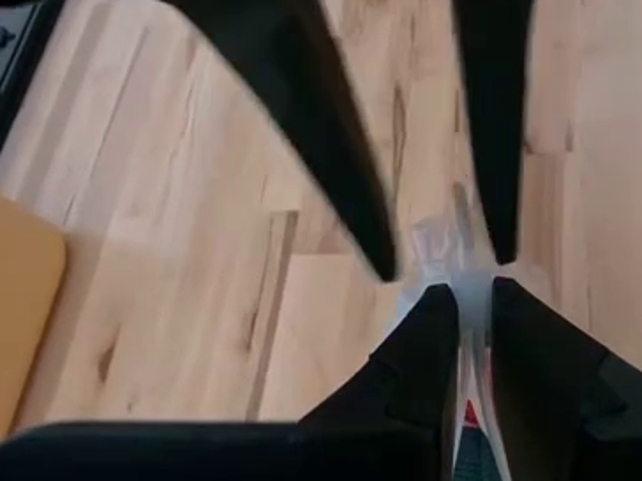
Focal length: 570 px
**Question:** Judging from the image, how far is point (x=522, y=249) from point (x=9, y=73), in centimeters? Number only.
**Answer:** 55.3

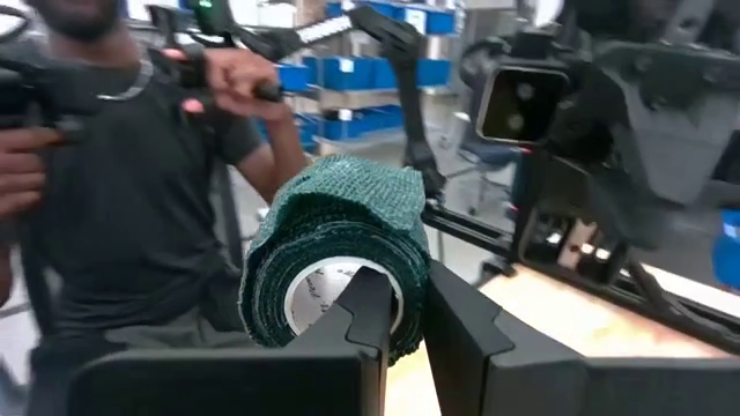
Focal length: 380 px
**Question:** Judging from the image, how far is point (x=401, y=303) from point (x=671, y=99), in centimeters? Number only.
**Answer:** 14.6

